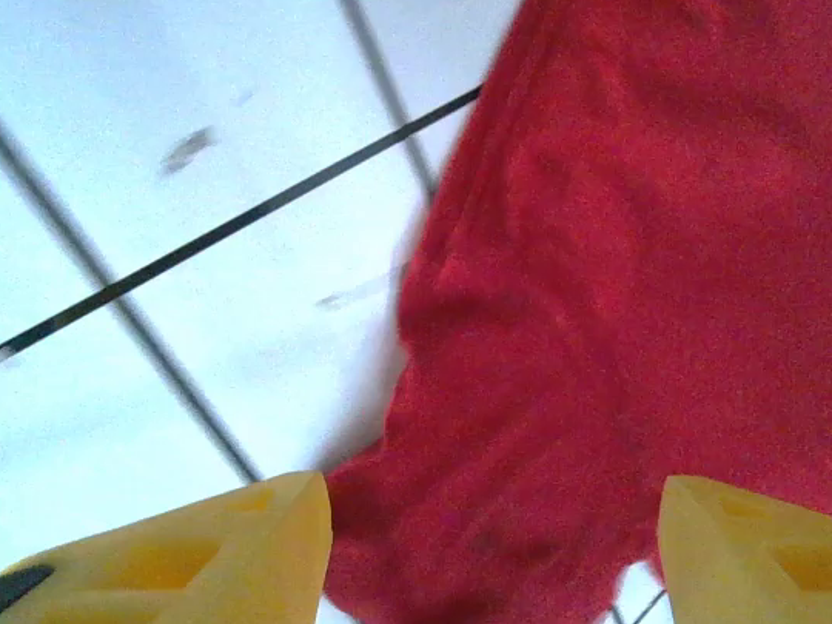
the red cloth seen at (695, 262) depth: 29 centimetres
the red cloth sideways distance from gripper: right: 10 centimetres
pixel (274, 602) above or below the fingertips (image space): below
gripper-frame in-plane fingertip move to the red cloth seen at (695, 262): right: 10 centimetres / down: 5 centimetres
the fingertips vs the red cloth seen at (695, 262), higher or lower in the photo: lower
